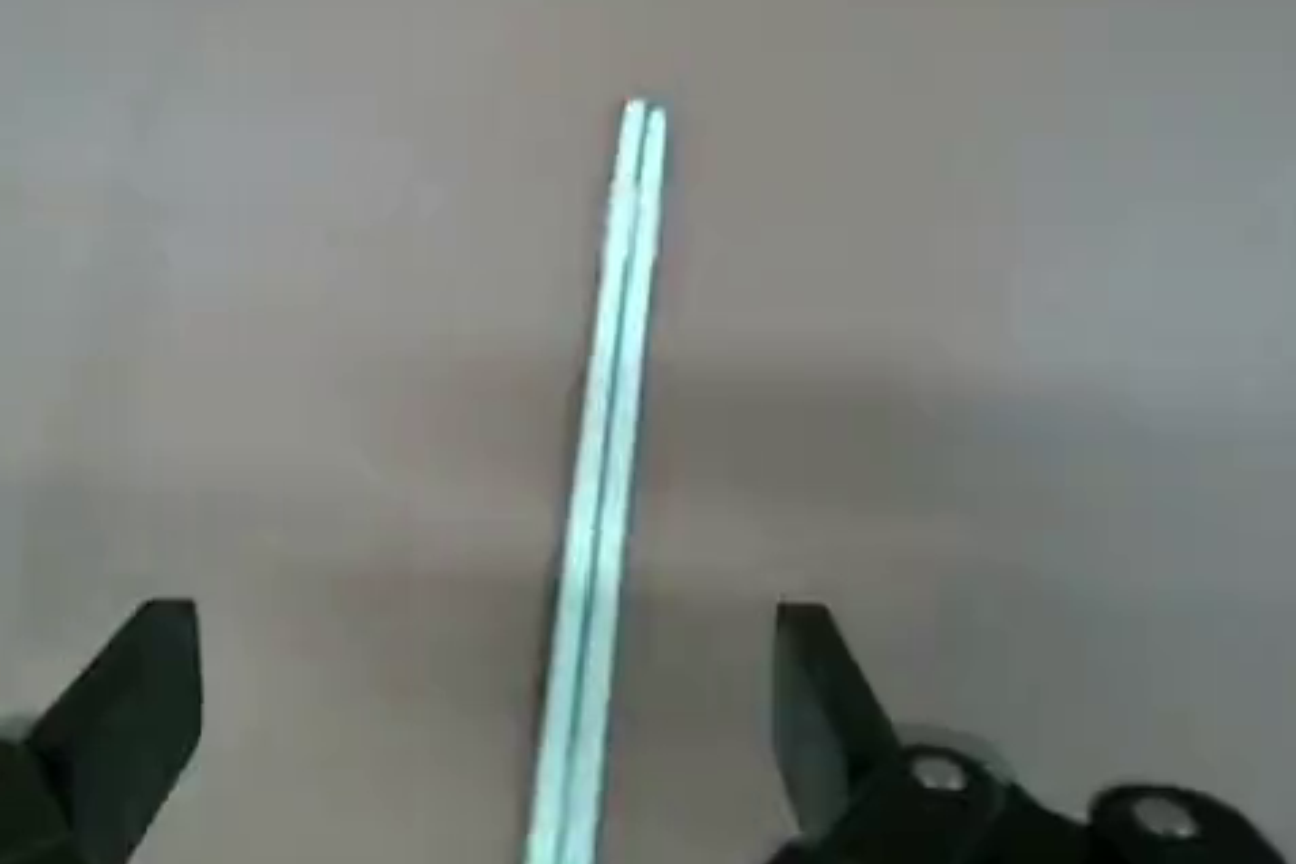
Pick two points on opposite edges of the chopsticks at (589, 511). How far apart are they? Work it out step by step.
Actual size ≈ 1.6 cm
Edge pixels: (565, 508), (630, 516)
Size in pixels = √((630 - 565)² + (516 - 508)²) = 65 px
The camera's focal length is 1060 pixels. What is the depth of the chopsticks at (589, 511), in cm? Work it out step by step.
Distance = focal length × actual size / size in pixels = 1060 × 1.6 / 65 = 26.1 cm
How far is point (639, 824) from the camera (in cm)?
25.5
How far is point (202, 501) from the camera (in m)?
0.253
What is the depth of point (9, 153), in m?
0.253
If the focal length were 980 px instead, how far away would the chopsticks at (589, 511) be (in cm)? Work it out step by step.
Distance = focal length × actual size / size in pixels = 980 × 1.6 / 65 = 24.1 cm
